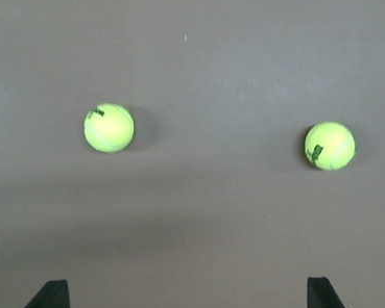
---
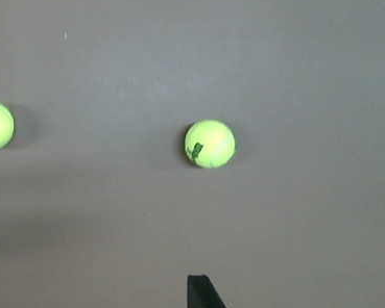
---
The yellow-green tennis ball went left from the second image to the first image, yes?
no
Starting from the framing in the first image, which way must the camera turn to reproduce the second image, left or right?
right
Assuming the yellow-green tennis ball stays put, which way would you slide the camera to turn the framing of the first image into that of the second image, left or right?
right
